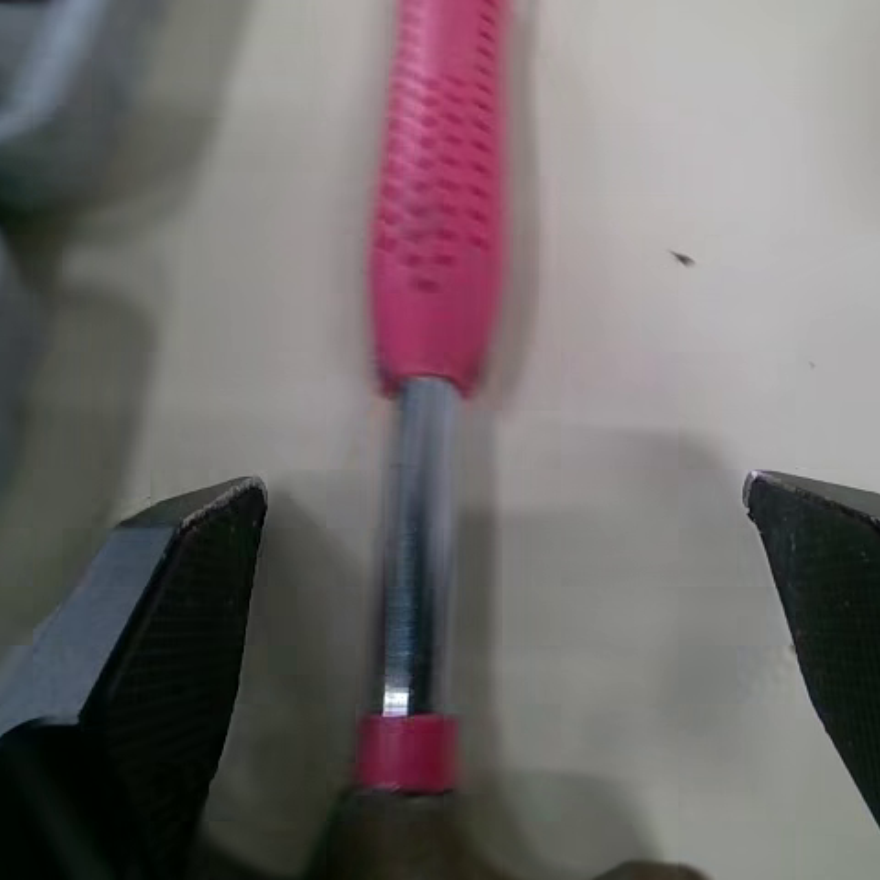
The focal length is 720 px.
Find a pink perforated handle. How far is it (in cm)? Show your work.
Location: (437, 220)
Edge pixels: (381, 193), (502, 198)
Apparent span = sqrt((502 - 381)^2 + (198 - 193)^2) = 121 px
Actual span: about 1.9 cm
Distance from the camera = focal length * actual span / apparent span = 720 * 1.9 / 121 = 11.3 cm
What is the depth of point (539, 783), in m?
0.087
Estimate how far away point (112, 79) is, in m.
0.119
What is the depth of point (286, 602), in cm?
9.7
